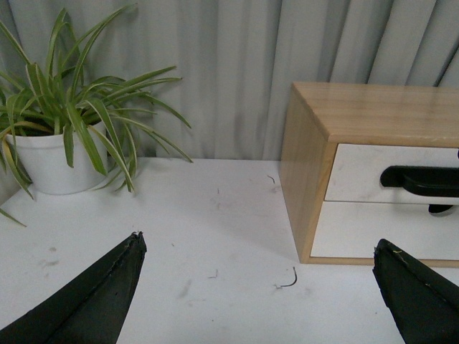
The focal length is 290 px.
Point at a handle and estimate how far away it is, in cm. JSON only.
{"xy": [422, 179], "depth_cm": 32.9}
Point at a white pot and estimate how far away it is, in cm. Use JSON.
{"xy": [51, 161], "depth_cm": 50.1}
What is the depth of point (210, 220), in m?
0.51
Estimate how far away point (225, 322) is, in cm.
34.7
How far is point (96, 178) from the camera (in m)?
0.57
